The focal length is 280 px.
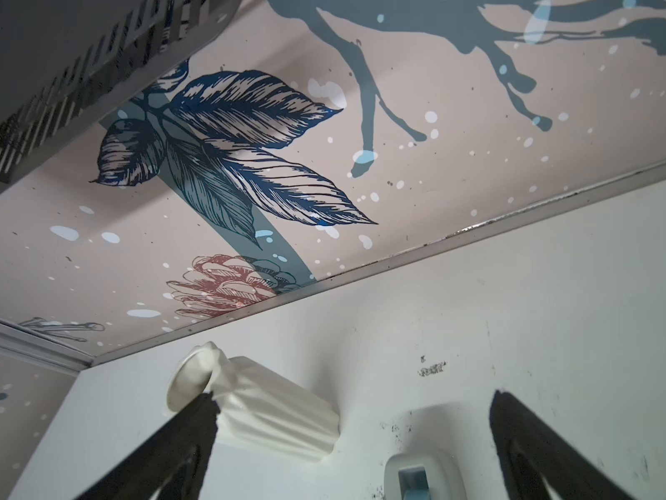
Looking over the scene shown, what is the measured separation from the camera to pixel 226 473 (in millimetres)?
359

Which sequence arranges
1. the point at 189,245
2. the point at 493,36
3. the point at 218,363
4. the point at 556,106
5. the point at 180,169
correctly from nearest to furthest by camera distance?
1. the point at 218,363
2. the point at 493,36
3. the point at 556,106
4. the point at 180,169
5. the point at 189,245

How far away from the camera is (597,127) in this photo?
30.1cm

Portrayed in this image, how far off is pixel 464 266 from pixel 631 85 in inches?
9.69

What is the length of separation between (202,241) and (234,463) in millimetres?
291

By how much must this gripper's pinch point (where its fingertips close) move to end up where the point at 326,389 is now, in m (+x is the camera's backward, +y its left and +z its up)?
(-0.259, 0.014, -0.113)

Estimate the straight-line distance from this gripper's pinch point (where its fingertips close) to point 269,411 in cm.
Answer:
16.9

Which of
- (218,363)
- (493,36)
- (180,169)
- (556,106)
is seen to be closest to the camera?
(218,363)

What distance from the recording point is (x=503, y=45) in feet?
0.846

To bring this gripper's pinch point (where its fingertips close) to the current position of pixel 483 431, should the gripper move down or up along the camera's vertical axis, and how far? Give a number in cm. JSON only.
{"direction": "down", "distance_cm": 10.8}

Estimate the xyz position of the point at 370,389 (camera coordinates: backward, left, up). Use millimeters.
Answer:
(-327, -46, -152)

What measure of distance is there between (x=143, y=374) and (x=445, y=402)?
0.550 meters

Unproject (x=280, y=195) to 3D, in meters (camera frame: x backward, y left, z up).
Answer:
(-0.396, 0.070, 0.071)

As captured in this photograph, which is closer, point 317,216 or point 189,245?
point 317,216

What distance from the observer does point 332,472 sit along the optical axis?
0.298 metres

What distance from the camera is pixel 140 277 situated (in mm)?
524

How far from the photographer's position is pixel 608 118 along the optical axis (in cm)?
29.4

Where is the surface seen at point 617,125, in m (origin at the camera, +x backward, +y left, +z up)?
(-0.297, -0.330, 0.135)

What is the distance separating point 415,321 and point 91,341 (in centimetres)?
73.0

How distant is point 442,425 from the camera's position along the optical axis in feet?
0.892

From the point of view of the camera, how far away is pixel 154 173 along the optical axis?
0.381m

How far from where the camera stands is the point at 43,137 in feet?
0.636

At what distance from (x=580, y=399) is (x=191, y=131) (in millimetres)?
469

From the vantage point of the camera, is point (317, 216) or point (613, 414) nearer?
point (613, 414)

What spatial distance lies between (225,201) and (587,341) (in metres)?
0.447

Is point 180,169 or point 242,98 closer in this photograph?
point 242,98

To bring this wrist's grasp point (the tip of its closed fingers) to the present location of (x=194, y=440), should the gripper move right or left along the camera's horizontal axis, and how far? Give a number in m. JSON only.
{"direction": "left", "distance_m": 0.048}
